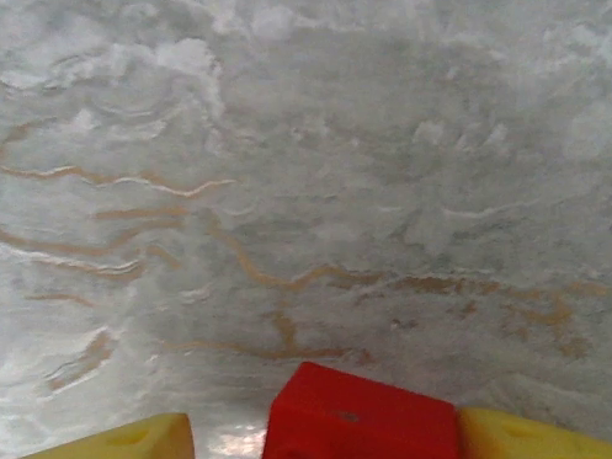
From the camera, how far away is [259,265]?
9.9 cm

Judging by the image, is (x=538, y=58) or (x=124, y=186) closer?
(x=538, y=58)

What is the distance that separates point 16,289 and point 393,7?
10.6 centimetres

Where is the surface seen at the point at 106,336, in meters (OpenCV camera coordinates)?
(-0.046, 0.025, 0.111)

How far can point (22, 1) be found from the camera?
10.8cm

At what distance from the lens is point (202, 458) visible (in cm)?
10.8

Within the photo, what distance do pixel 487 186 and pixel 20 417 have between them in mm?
124

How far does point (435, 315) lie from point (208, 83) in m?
0.06

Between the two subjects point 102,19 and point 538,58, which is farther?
point 102,19

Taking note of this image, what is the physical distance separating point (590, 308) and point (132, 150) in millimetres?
95

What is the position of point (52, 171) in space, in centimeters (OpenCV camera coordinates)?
(-5.7, -1.3, 11.1)

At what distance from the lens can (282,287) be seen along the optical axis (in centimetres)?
9.8

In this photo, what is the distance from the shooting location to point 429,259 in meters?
0.09

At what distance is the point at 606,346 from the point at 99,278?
0.10 m

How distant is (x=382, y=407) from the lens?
83 millimetres

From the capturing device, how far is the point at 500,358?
0.287ft

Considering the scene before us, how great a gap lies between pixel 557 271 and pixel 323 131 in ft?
0.16

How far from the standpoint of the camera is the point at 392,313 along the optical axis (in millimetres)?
92

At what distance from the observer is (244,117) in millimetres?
97

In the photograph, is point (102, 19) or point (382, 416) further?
point (102, 19)

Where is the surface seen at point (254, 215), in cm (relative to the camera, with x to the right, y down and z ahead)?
(-1.0, -0.3, 9.8)
